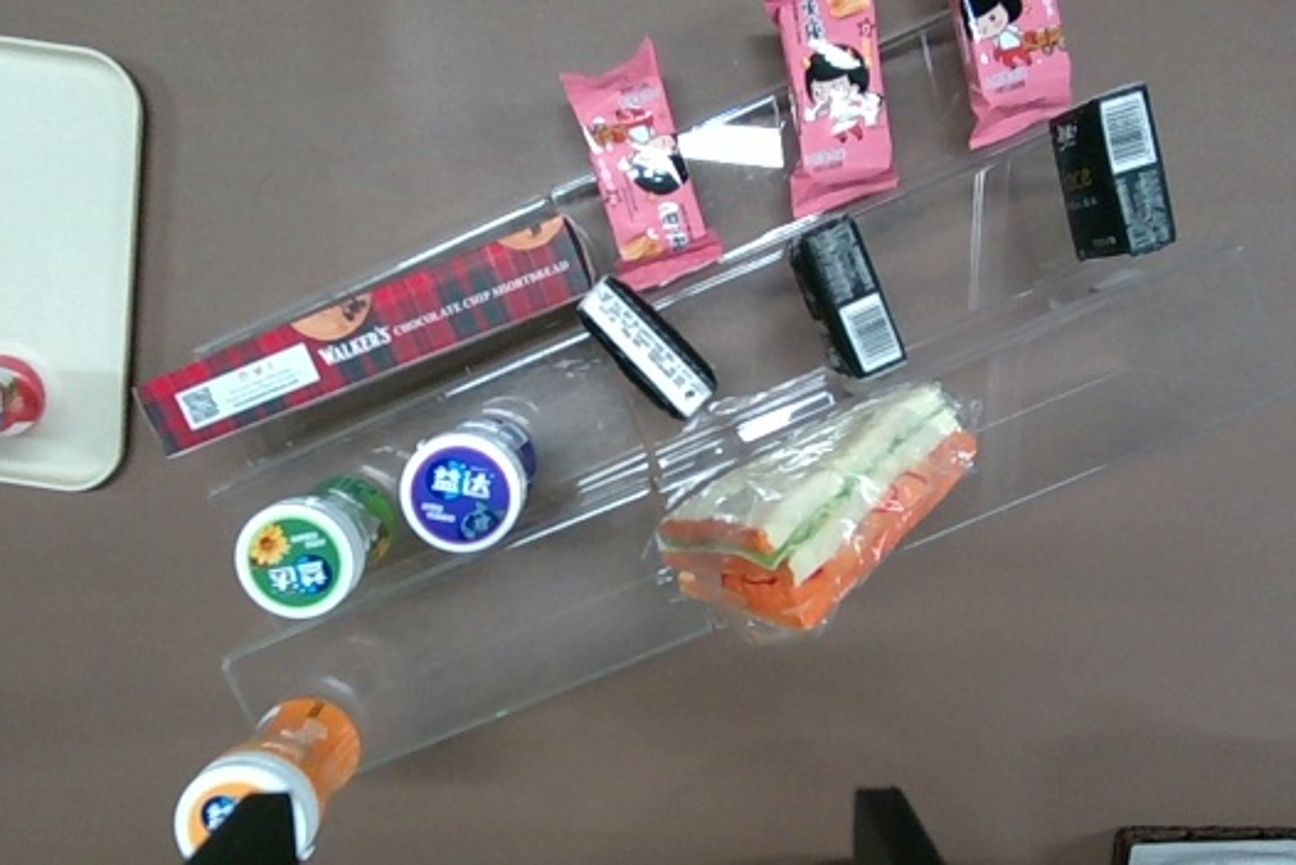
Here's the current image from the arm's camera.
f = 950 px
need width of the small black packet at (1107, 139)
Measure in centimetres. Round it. The width of the small black packet at (1107, 139) is 5 centimetres.
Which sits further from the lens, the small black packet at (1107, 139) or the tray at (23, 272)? Depth comparison of the tray at (23, 272) and the small black packet at (1107, 139): the farther is the tray.
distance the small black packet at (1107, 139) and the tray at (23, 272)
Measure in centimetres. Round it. A string stretched from the small black packet at (1107, 139) to the tray at (23, 272) would measure 61 centimetres.
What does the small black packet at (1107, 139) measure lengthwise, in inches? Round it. Measured end to end, the small black packet at (1107, 139) is approximately 3 inches.
